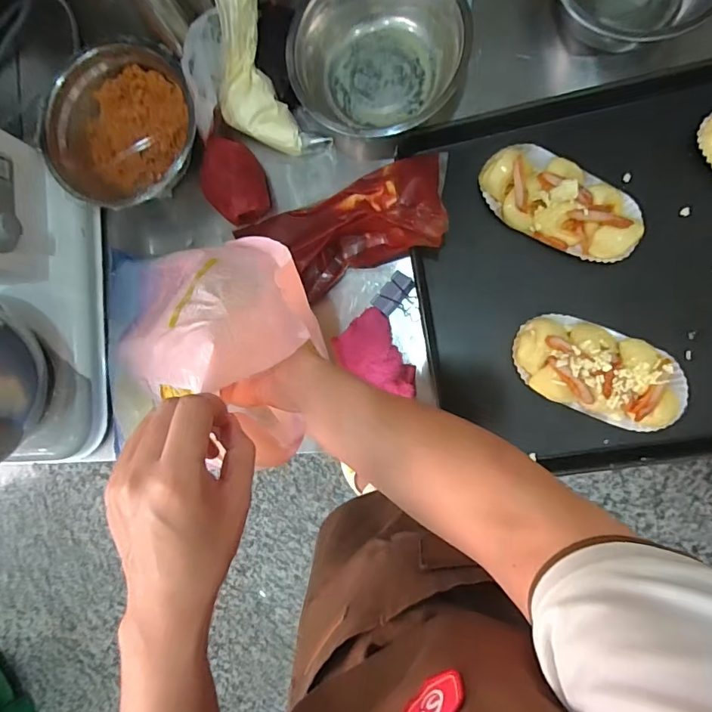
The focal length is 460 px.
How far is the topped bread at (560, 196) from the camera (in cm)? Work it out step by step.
Edges: (482, 167), (640, 241)
True size ≈ 18.7 cm
Size in pixels = √((640 − 482)² + (241 − 167)²) = 174 px
Depth = focal length × true size ÷ size in pixels = 460 × 18.7 ÷ 174 = 49.4 cm
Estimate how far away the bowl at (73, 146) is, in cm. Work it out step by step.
Edges: (118, 42), (118, 209)
True size ≈ 21.0 cm
Size in pixels = 209 − 42 = 167 px
Depth = focal length × true size ÷ size in pixels = 460 × 21.0 ÷ 167 = 57.8 cm
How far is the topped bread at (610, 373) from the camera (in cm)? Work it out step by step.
Edges: (512, 343), (687, 403)
True size ≈ 19.2 cm
Size in pixels = √((687 − 512)² + (403 − 343)²) = 185 px
Depth = focal length × true size ÷ size in pixels = 460 × 19.2 ÷ 185 = 47.7 cm
